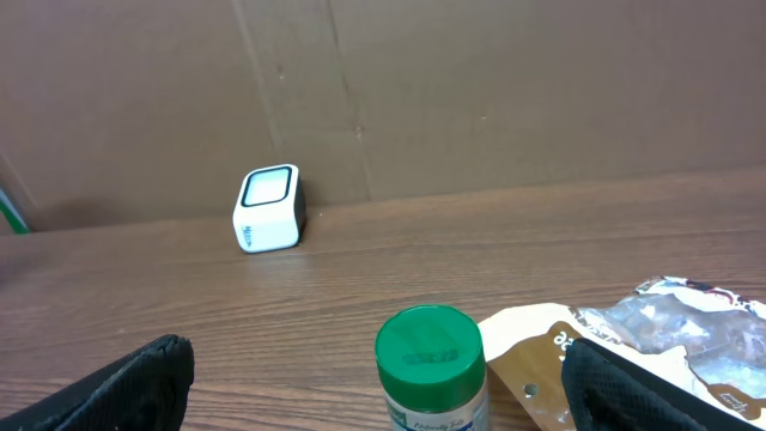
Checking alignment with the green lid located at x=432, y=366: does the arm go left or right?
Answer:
Right.
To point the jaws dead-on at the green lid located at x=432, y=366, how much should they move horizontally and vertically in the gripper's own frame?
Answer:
Right 0.029 meters, down 0.096 meters.
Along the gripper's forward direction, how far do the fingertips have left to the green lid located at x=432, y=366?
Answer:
0.089 meters.
